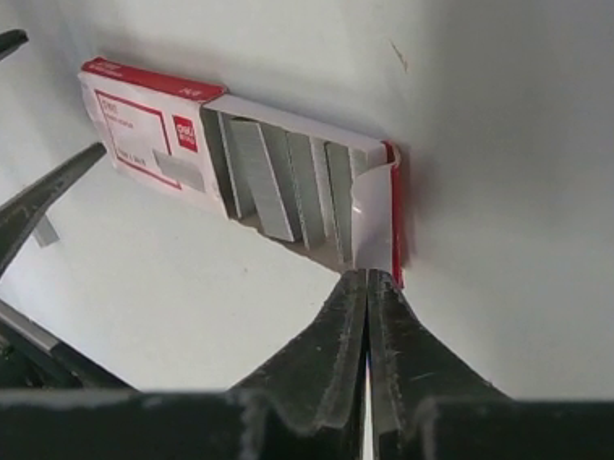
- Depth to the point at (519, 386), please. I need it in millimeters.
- ~146mm
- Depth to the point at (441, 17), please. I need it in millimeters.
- ~112mm
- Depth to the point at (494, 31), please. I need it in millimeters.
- ~106mm
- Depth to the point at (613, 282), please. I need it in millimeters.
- ~112mm
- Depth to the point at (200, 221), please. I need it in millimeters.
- ~225mm
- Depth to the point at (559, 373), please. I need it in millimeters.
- ~134mm
